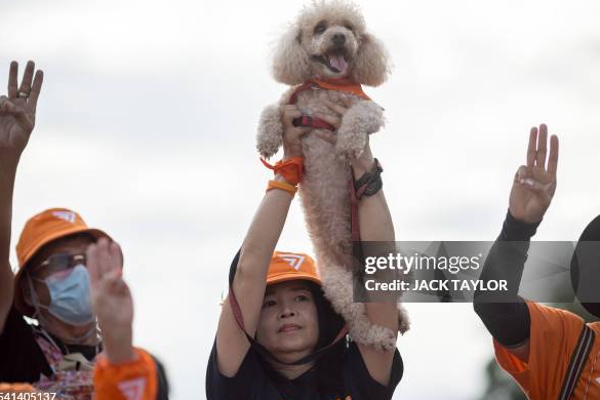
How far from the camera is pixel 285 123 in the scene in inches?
194

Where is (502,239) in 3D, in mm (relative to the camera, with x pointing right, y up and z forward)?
(940, -184, 4616)

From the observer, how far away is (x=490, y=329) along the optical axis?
4647 millimetres

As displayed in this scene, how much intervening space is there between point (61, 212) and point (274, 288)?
117cm

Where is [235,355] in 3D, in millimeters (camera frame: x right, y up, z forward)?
(-301, -725, 4622)

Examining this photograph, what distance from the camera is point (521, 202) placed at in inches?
179

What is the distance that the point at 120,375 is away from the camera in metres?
3.05

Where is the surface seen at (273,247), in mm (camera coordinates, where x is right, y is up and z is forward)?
(-126, -225, 4667)

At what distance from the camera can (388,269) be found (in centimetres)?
478

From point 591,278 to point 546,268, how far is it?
462 millimetres

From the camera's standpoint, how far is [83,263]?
421cm

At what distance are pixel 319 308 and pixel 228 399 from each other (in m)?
0.70

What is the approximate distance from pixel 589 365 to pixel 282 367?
1442 mm

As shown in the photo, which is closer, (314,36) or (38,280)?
(38,280)

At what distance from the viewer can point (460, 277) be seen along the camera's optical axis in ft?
17.0

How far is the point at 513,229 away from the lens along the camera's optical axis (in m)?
4.56

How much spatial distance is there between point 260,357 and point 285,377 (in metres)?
0.16

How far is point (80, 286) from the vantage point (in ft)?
13.4

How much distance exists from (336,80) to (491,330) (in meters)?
1.47
